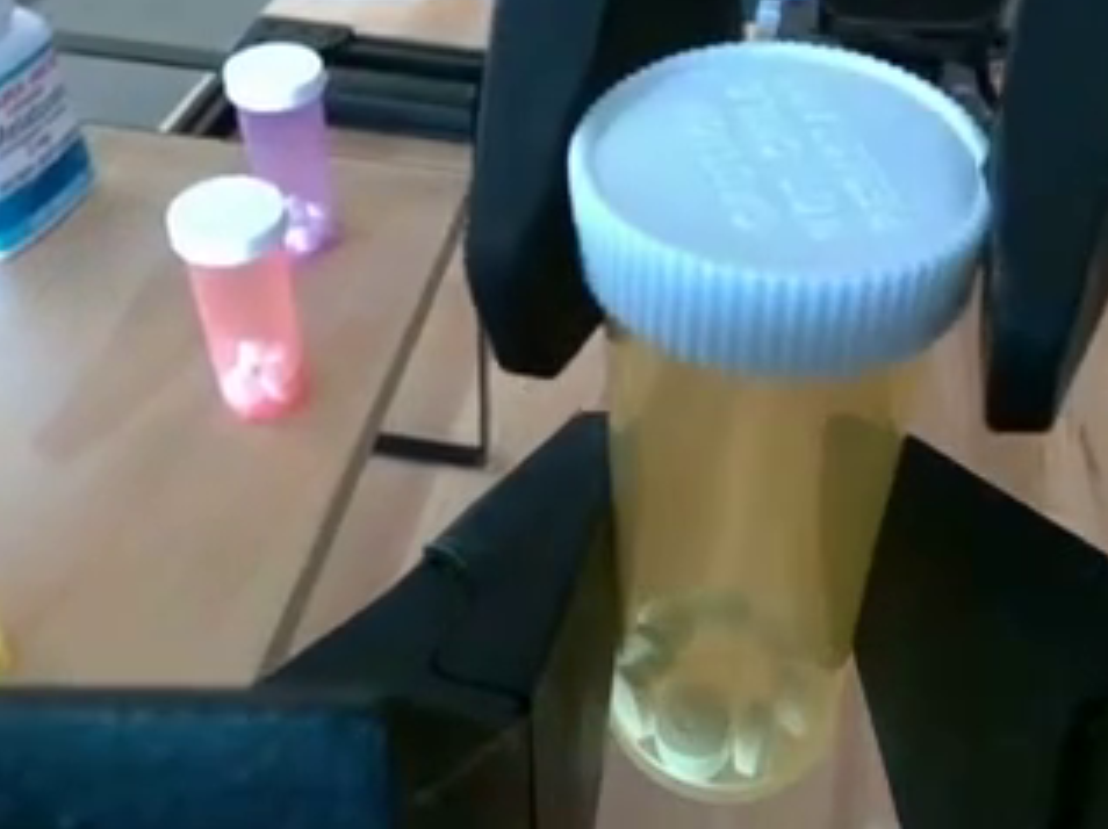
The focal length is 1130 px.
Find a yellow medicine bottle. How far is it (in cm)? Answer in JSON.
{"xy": [771, 161], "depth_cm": 7.3}
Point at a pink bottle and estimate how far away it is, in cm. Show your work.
Pixel: (231, 210)
Opposite edges: (198, 304), (295, 292)
Span in pixels = √((295 − 198)² + (304 − 292)²) = 98 px
Physical span ≈ 2.3 cm
Distance from the camera = focal length × physical span ÷ span in pixels = 1130 × 2.3 ÷ 98 = 26.5 cm
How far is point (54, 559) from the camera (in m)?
0.259
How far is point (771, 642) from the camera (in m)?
0.090
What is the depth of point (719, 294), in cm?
6.6
